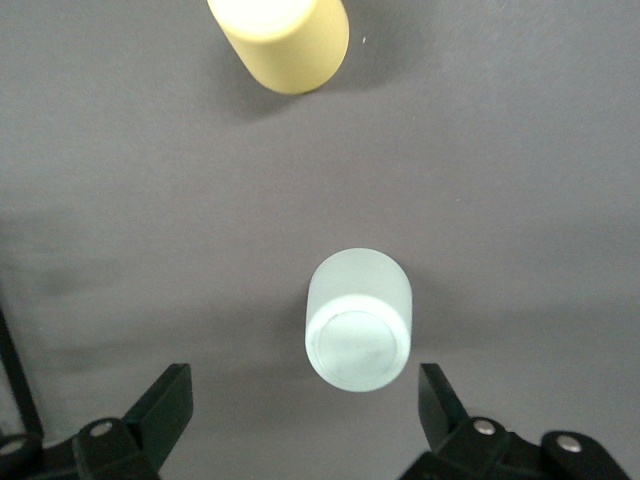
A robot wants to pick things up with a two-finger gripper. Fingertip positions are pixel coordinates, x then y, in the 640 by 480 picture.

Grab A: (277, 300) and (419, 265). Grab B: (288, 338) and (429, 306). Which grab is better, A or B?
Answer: B

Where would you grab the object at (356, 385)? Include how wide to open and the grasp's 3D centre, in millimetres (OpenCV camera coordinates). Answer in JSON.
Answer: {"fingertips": [[292, 319], [423, 316]], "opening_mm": 80, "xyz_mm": [21, 46, 235]}

